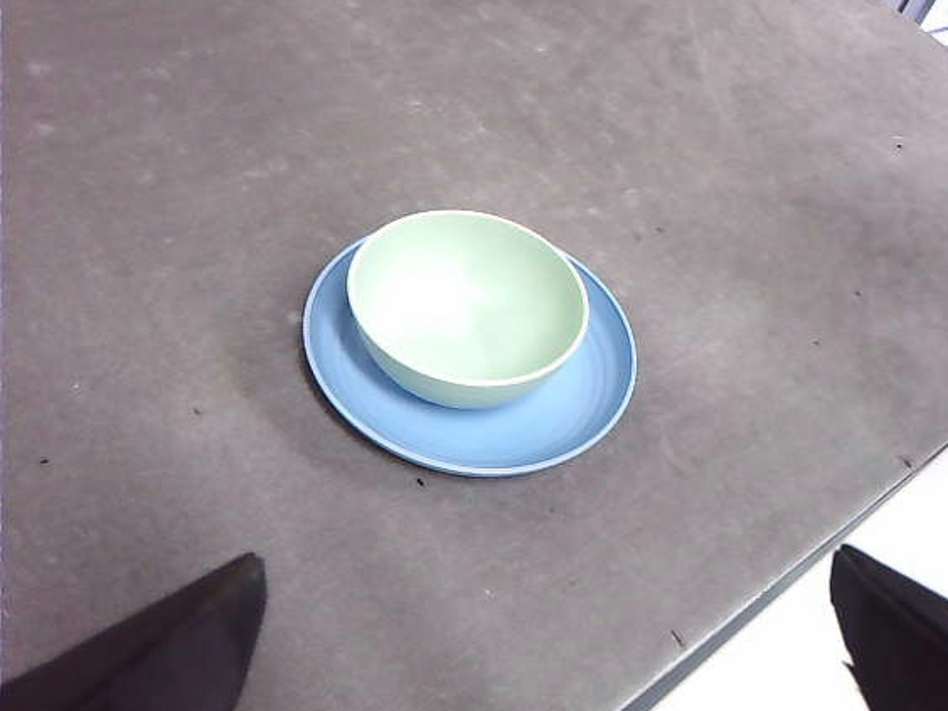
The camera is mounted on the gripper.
Is the bowl at pixel <465, 305> on the gripper's line, within 5 centimeters? no
What is the remaining forward travel for the fingers to reach the bowl at pixel <465, 305>? Give it in cm. 38.1 centimeters
